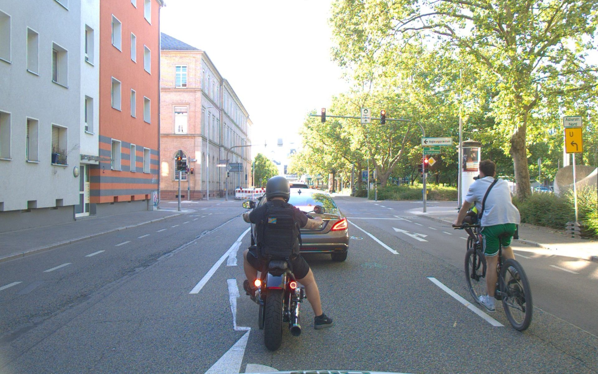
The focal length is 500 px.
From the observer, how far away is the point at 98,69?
71.2ft

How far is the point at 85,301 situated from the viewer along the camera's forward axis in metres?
7.00

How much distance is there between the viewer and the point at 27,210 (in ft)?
53.7

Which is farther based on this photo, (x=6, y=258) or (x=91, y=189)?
(x=91, y=189)

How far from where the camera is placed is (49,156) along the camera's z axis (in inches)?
679

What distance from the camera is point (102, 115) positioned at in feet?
72.0

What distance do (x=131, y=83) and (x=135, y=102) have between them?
1.10m

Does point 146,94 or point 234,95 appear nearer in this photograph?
point 146,94

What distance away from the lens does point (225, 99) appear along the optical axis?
208 feet

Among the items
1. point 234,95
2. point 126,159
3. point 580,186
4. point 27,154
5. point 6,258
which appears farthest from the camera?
point 234,95

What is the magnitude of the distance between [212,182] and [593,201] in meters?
43.9

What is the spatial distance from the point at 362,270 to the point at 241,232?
7927 millimetres

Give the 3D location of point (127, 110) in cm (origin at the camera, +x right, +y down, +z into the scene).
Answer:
(-888, -354, 2528)

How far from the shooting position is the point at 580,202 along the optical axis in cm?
1571

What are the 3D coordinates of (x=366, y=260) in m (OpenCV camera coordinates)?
(1.28, 1.50, 10.31)

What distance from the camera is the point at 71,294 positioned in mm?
7353

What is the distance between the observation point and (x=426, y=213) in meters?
28.7

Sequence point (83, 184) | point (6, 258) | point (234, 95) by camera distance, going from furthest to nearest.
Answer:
point (234, 95) > point (83, 184) > point (6, 258)

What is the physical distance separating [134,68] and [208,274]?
20361 mm

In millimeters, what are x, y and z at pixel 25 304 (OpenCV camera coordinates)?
(-3701, 1534, 6685)

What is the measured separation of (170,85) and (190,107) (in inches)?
111

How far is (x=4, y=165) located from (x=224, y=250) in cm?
751

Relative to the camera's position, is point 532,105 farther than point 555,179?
Yes
